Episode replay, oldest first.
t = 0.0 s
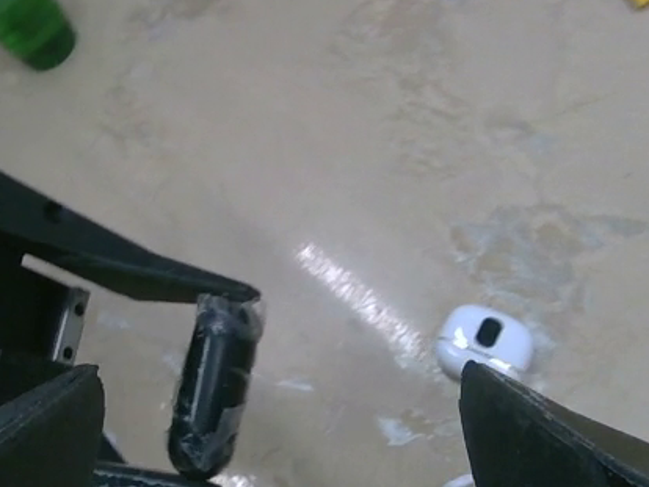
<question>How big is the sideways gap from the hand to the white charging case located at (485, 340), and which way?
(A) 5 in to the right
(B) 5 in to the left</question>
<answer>A</answer>
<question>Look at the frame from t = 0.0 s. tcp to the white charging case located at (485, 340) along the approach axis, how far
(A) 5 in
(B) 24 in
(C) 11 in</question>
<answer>A</answer>
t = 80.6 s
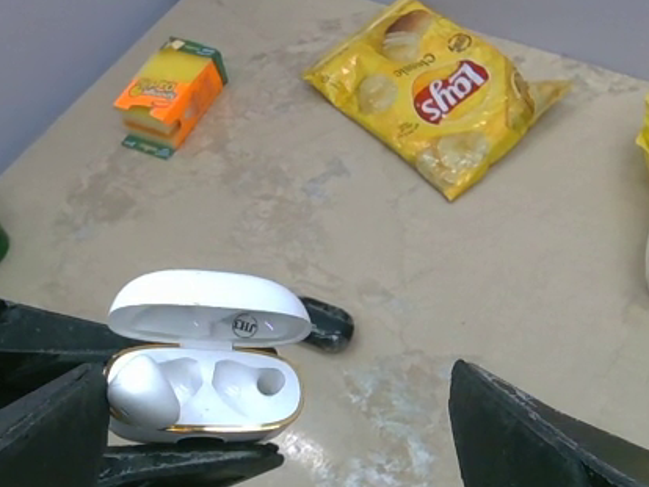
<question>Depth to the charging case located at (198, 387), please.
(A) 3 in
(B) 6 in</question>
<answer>B</answer>
